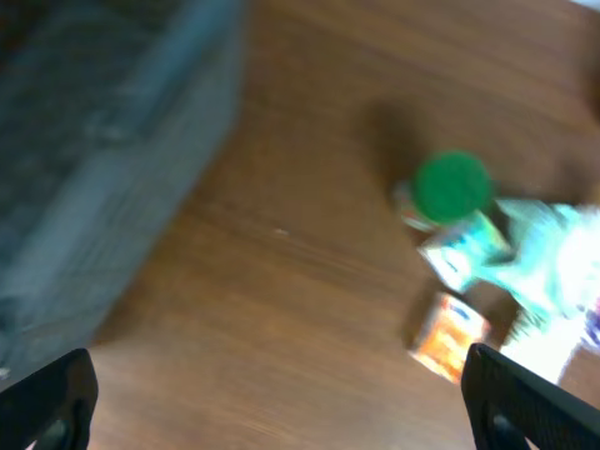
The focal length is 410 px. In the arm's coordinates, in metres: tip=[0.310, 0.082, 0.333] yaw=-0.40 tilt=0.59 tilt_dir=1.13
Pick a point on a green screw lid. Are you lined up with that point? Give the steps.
Green screw lid: pixel (451, 183)
Where the gripper would land: (272, 301)
Offset right in the picture: about 0.162 m
Offset up in the picture: about 0.113 m
Picture right, in the arm's axes = (cos(yaw), sin(yaw)) = (cos(-0.40), sin(-0.40)) = (0.921, -0.389)
Picture up, in the arm's axes = (-sin(yaw), cos(yaw)) = (0.389, 0.921)
Move = offset right * picture right + offset up * picture up = 0.162 * (0.921, -0.389) + 0.113 * (0.389, 0.921) = (0.193, 0.041) m
Target = tip + move = (0.310, 0.082) + (0.193, 0.041) = (0.503, 0.123) m
Distance to move = sqrt(0.193^2 + 0.041^2) = 0.197 m
Lined up (within 0.02 m)? 0.197 >= 0.02, so no
